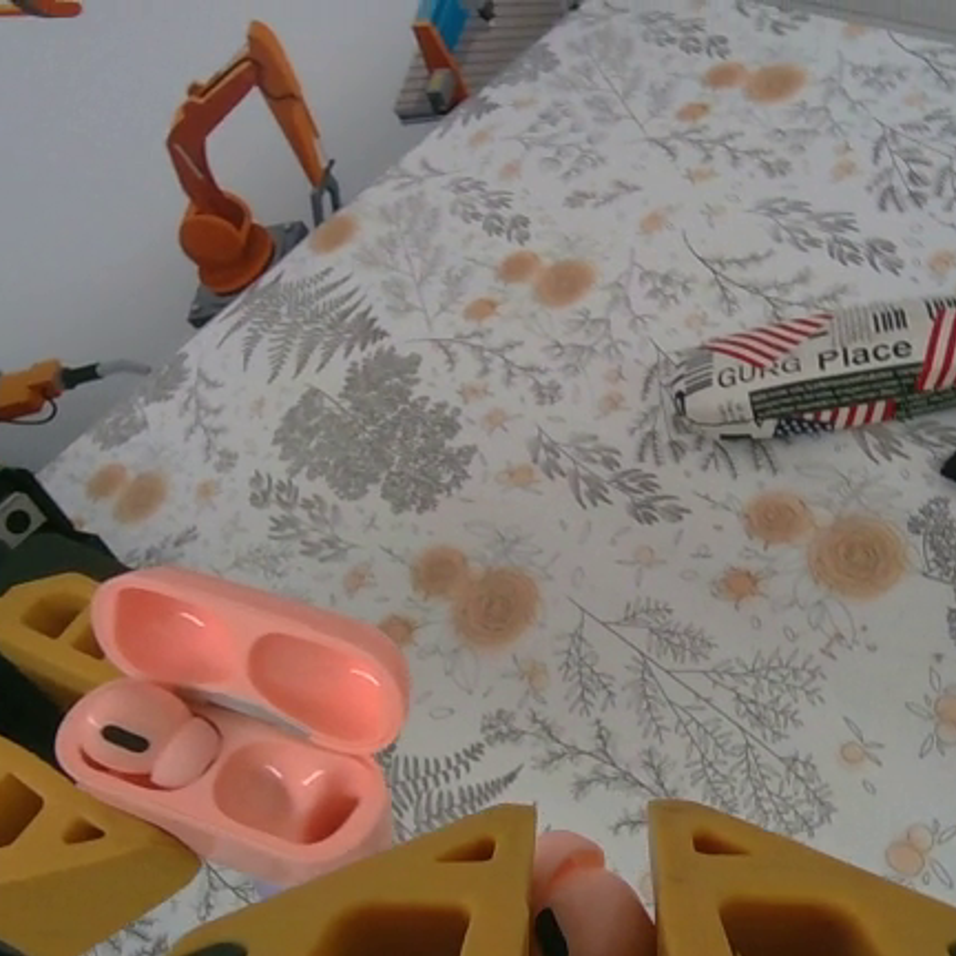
* **est. length of the earbud near <140, 729> (inches):** 1
* **the lid near <313, 669> vs the flag-printed packet near <875, 364> nearer camera:** lid
